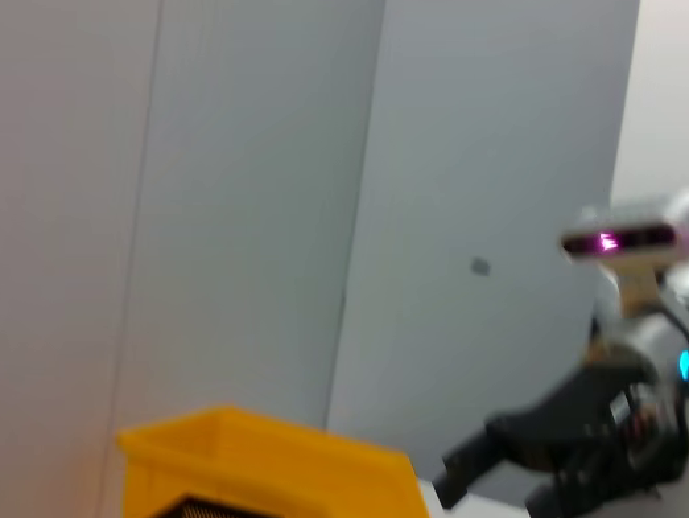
Operator: Pixel (7, 95) is how far from the camera (meters)? Answer in a sentence.
Robot: The estimated depth of pixel (7, 95) from the camera is 0.516 m.
Operator: Pixel (280, 270) is how far from the camera (meters)? Answer in a sentence.
Robot: The estimated depth of pixel (280, 270) from the camera is 0.896 m.
Operator: Pixel (90, 198) is how far from the camera (meters)? Answer in a sentence.
Robot: The estimated depth of pixel (90, 198) from the camera is 0.600 m.
Operator: Pixel (415, 105) is how far from the camera (meters)? Answer in a sentence.
Robot: The estimated depth of pixel (415, 105) from the camera is 1.074 m.
Operator: Pixel (585, 87) is how far from the camera (meters)? Answer in a sentence.
Robot: The estimated depth of pixel (585, 87) from the camera is 1.122 m.
Operator: Pixel (262, 301) is how far from the camera (meters)? Answer in a sentence.
Robot: The estimated depth of pixel (262, 301) from the camera is 0.868 m.
